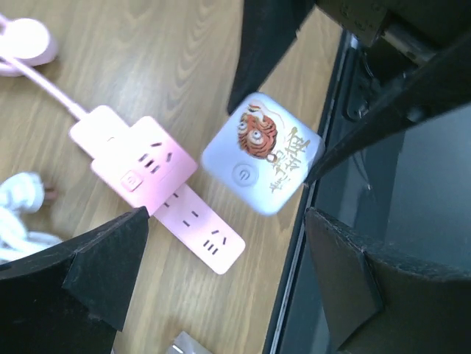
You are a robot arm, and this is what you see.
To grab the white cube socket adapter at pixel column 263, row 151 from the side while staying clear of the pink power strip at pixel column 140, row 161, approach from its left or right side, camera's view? Right.
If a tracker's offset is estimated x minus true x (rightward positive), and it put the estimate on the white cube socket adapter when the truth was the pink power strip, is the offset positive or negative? Positive.
